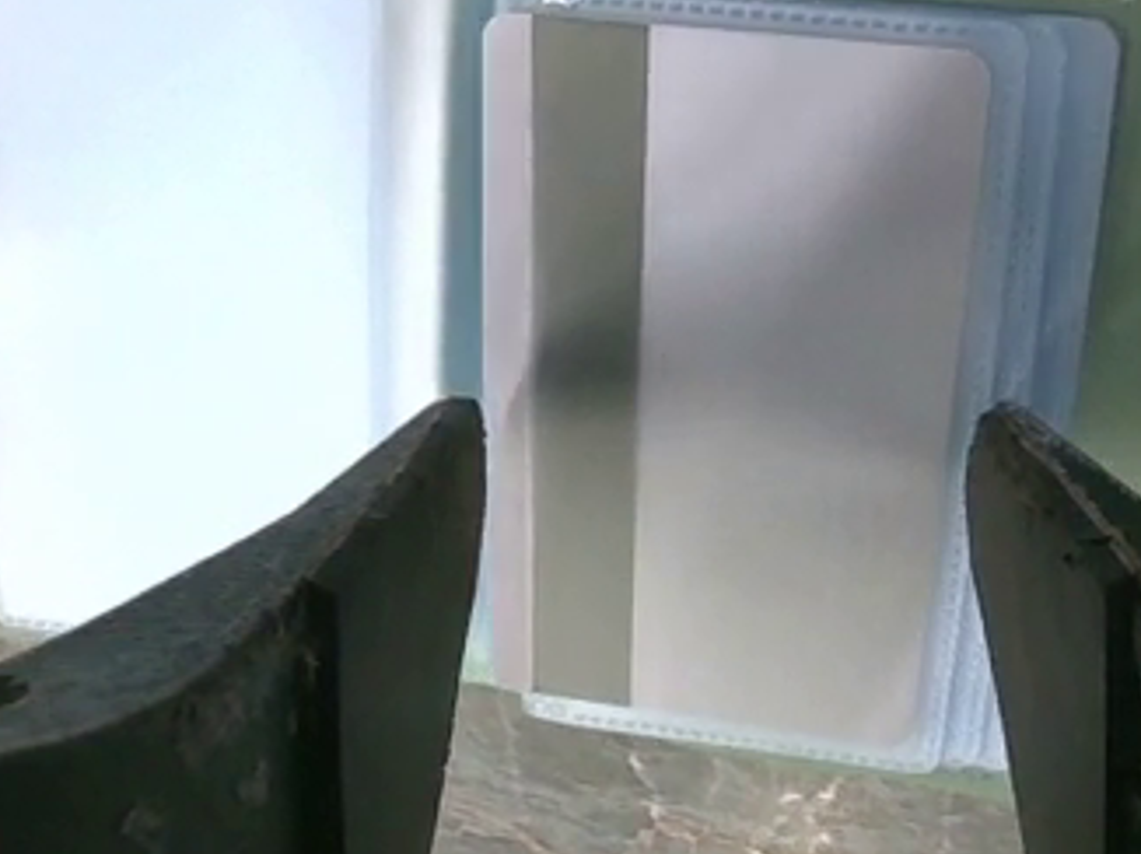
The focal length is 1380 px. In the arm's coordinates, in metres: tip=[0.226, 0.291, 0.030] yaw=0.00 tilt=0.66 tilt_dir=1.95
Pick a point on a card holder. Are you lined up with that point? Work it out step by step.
Card holder: pixel (229, 225)
Where the gripper would land if it went straight down: (755, 388)
Offset right in the picture: about -0.069 m
Offset up in the picture: about 0.016 m
Picture right, in the arm's axes = (cos(yaw), sin(yaw)) = (cos(0.00), sin(0.00)) = (1.000, 0.000)
Picture up, in the arm's axes = (-sin(yaw), cos(yaw)) = (0.000, 1.000)
Move = offset right * picture right + offset up * picture up = -0.069 * (1.000, 0.000) + 0.016 * (0.000, 1.000) = (-0.069, 0.016) m
Goal = tip + move = (0.226, 0.291) + (-0.069, 0.016) = (0.157, 0.307) m
Length of the move = sqrt((-0.069)^2 + 0.016^2) = 0.071 m
Lined up (within 0.02 m)? 0.071 >= 0.02, so no
